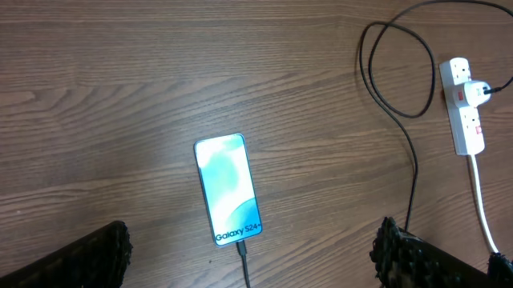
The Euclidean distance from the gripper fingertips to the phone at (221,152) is 11.8in.
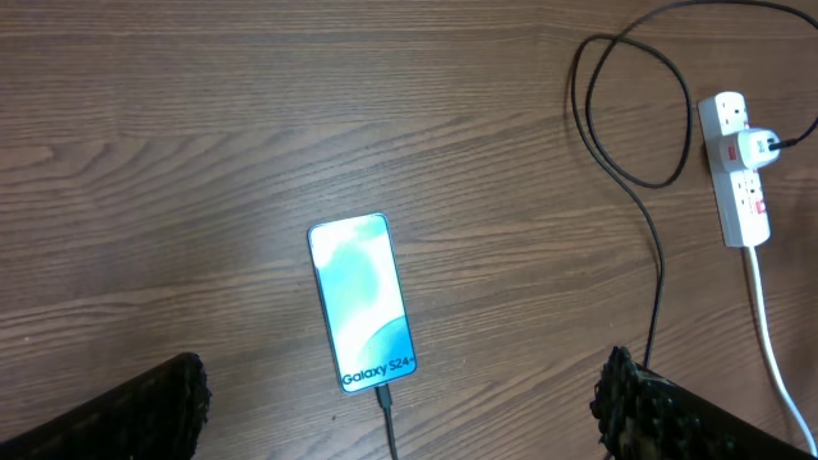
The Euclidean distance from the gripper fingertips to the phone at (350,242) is 11.8in.
